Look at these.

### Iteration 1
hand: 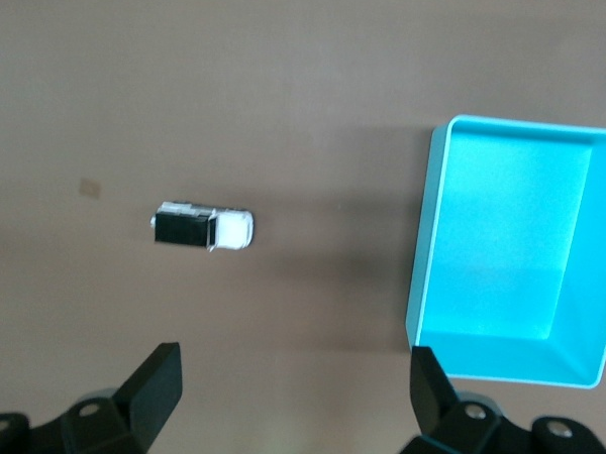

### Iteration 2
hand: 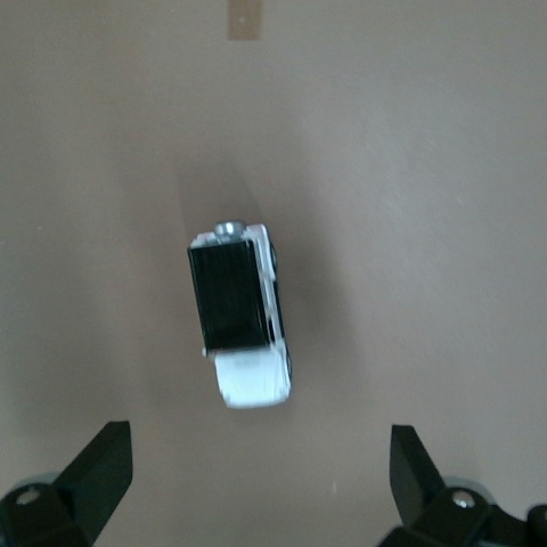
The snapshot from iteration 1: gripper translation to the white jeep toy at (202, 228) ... 0.135 metres to the left, then 0.006 metres up, then 0.312 metres forward
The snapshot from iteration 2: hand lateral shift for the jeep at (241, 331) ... 0.019 metres to the left
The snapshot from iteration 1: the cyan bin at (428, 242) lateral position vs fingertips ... 0.139 metres to the right
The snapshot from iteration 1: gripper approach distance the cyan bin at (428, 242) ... 0.310 metres
